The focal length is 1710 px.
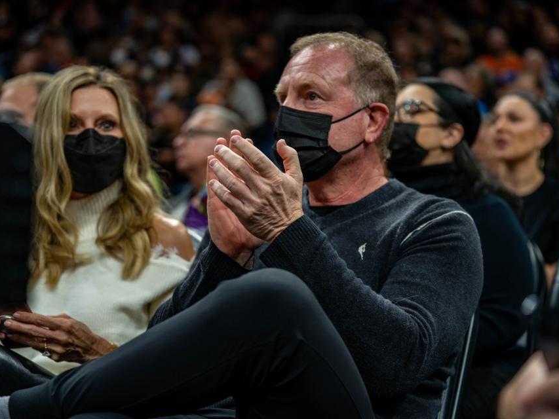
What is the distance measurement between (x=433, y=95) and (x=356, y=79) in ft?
6.67

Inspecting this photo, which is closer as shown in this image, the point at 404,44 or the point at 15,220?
the point at 15,220

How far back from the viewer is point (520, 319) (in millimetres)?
6101

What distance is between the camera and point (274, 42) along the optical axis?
22094 mm

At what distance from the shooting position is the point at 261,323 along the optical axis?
3.58 meters

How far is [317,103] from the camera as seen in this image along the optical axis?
5.17 metres

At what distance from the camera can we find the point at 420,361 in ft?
13.7

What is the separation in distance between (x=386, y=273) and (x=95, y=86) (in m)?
1.79

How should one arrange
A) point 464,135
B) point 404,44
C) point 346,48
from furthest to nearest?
point 404,44 → point 464,135 → point 346,48

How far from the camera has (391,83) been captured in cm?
539

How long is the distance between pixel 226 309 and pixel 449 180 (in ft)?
10.8

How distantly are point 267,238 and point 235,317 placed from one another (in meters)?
0.62

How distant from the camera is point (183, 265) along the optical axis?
18.8 ft

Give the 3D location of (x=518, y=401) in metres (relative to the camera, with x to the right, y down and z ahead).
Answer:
(0.38, 0.30, 2.69)

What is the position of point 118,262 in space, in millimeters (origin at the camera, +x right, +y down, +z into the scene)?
(-537, 176, 5704)

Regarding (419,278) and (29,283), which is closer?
(419,278)

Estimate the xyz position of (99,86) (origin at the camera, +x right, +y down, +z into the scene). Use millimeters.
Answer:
(-640, -439, 6079)

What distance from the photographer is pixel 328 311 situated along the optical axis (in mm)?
4070

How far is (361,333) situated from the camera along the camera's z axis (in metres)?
4.06

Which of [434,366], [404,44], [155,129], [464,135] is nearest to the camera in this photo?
[434,366]

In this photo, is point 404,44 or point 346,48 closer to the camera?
point 346,48

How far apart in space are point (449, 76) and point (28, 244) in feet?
40.2

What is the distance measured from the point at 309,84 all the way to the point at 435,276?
37.9 inches
